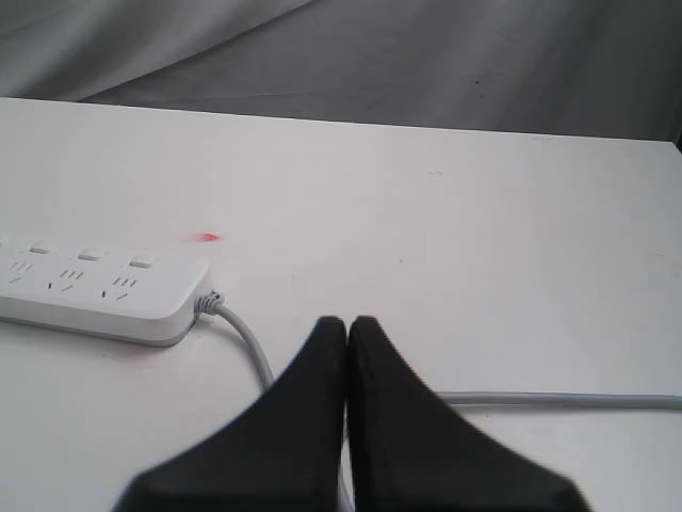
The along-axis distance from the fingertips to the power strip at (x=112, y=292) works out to 8.6 in.
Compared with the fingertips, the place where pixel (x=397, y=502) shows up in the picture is lower.
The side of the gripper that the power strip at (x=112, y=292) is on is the left.
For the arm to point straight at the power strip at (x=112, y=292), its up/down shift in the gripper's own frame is 3.4 in down.
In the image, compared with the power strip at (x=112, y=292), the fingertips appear lower.
